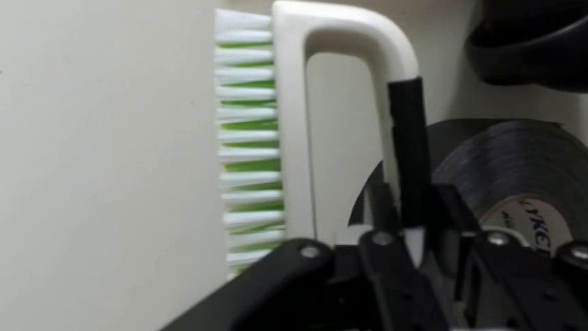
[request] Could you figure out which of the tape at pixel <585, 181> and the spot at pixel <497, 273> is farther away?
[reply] the tape at pixel <585, 181>
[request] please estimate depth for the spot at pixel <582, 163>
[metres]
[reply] about 0.257 m
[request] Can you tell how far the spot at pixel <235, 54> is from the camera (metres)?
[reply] about 0.151 m
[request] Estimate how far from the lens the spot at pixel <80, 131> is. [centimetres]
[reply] about 21.2 cm
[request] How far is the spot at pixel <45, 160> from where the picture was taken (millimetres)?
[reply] about 208 mm
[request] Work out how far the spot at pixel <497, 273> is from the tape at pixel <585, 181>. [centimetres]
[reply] about 18.8 cm
